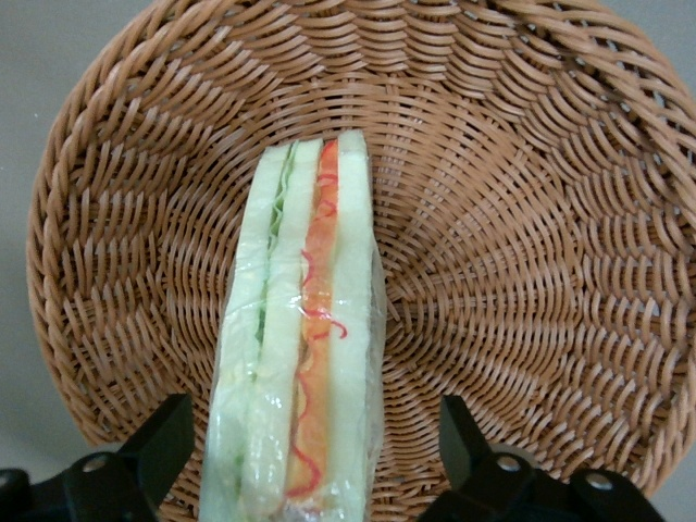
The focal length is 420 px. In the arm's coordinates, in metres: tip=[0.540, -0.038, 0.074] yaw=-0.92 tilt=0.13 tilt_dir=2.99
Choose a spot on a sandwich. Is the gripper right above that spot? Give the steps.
Sandwich: pixel (299, 348)
Spot straight below the gripper: (319, 401)
Offset right in the picture ≈ -0.002 m
Offset up in the picture ≈ 0.033 m
Picture right, in the arm's axes = (cos(yaw), sin(yaw)) = (cos(-0.92), sin(-0.92)) = (0.606, -0.796)
Picture up, in the arm's axes = (-sin(yaw), cos(yaw)) = (0.796, 0.606)
Move = offset right × picture right + offset up × picture up = -0.002 × (0.606, -0.796) + 0.033 × (0.796, 0.606) = (0.025, 0.022) m
New position = tip + move = (0.540, -0.038) + (0.025, 0.022) = (0.565, -0.016) m
Length of the move = √(0.025² + 0.022²) = 0.033 m
Lined up (within 0.02 m)? 0.033 ≥ 0.02, so no
